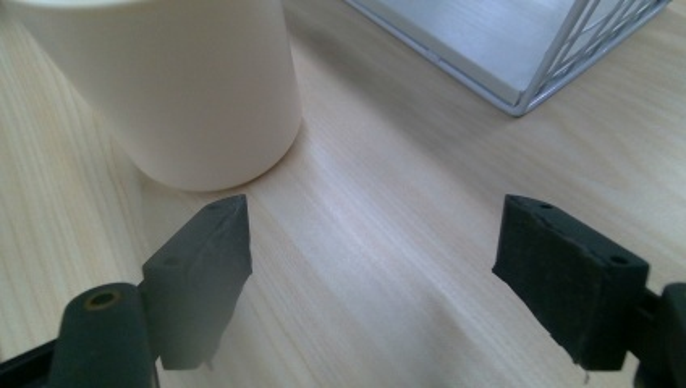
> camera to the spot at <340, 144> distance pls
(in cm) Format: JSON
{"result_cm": 17.6}
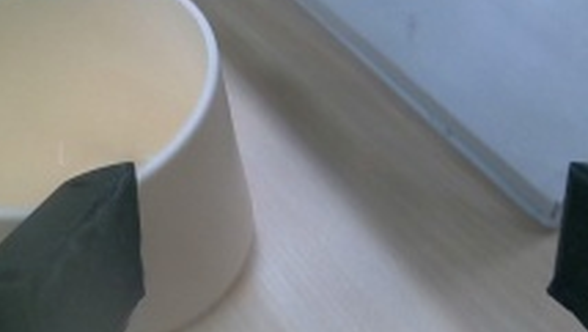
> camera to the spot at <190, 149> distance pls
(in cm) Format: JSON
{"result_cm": 14.0}
